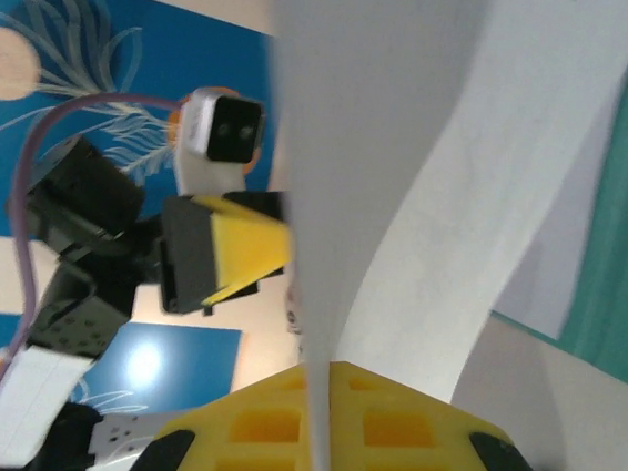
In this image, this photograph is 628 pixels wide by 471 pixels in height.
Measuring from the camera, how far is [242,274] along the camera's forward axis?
206mm

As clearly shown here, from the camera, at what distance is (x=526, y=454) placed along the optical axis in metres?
0.356

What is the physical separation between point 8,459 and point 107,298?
225 millimetres

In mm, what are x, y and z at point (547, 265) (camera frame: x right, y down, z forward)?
(196, 25, 359)

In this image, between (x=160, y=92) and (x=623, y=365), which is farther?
(x=160, y=92)

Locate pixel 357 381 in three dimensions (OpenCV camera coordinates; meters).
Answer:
(0.008, 0.027, 0.081)

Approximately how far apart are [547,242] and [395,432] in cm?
34.5

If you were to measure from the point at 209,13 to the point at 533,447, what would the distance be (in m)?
0.743

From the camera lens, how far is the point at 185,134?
26.7cm

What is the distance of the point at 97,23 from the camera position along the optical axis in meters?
0.667

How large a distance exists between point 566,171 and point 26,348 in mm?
461

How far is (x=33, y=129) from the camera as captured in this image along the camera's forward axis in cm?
63.9

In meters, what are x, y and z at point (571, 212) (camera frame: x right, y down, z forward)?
(0.208, -0.019, 0.343)

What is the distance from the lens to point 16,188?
0.945ft

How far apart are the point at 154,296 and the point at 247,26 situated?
1.624 feet

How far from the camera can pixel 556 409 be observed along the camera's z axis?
0.335 metres

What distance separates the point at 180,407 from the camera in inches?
32.41

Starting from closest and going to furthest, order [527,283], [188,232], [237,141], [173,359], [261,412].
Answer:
[261,412]
[188,232]
[237,141]
[527,283]
[173,359]

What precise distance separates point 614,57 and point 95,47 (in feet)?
2.252

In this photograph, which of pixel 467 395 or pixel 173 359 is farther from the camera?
pixel 173 359

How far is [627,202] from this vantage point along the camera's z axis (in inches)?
11.87

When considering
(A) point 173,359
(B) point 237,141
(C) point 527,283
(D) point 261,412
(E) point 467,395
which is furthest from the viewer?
(A) point 173,359

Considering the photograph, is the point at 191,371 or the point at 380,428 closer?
the point at 380,428
